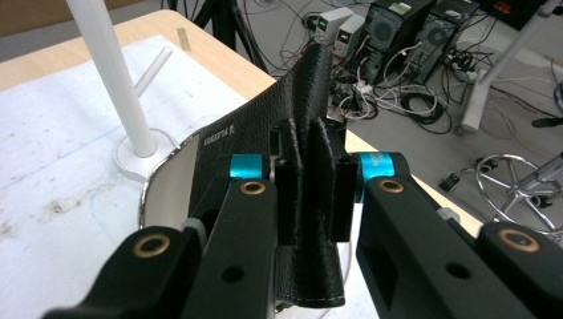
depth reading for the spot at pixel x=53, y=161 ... 28.6 centimetres
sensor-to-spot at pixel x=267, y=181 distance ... 8.0 centimetres
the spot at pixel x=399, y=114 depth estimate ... 134.0 centimetres
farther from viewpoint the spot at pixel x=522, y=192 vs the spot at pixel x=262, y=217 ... the spot at pixel x=522, y=192
